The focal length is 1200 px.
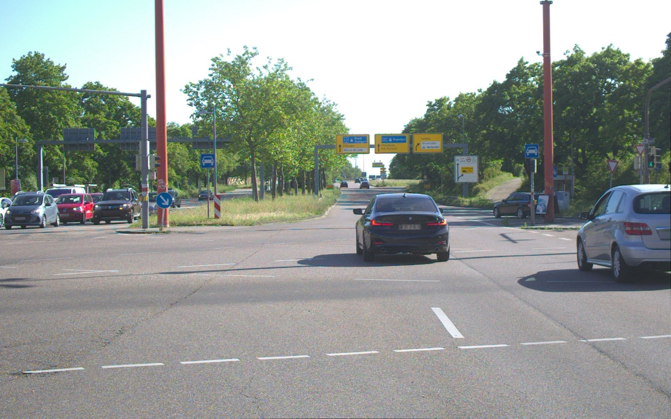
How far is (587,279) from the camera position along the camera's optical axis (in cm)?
2026

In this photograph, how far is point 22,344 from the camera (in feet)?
39.7

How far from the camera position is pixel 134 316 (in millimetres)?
14464

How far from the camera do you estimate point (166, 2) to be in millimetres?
47868

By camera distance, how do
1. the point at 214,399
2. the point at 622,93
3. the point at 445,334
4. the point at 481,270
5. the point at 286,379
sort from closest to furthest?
the point at 214,399, the point at 286,379, the point at 445,334, the point at 481,270, the point at 622,93

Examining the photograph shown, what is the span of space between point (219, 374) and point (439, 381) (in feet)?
6.14

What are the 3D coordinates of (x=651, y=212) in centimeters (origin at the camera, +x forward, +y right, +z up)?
(1897, 505, -11)

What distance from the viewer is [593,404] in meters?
8.89

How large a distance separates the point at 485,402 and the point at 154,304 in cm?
799

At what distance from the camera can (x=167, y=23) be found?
47.9 m

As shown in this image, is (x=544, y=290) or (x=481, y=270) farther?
(x=481, y=270)

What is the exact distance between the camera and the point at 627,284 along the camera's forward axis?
19.4m

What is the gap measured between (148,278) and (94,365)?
9550mm

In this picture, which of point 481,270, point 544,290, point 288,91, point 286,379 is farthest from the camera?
point 288,91

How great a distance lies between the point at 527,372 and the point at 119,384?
348 cm

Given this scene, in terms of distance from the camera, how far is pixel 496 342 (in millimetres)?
12279

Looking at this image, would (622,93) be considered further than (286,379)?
Yes

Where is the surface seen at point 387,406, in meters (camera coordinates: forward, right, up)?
(8.69, 0.39, -1.45)

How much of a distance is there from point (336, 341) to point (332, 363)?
1404 mm

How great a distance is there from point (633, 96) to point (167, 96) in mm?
34602

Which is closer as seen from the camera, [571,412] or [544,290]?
[571,412]

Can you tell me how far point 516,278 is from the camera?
20.6m

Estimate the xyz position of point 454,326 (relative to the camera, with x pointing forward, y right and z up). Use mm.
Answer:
(13648, 1381, -1374)
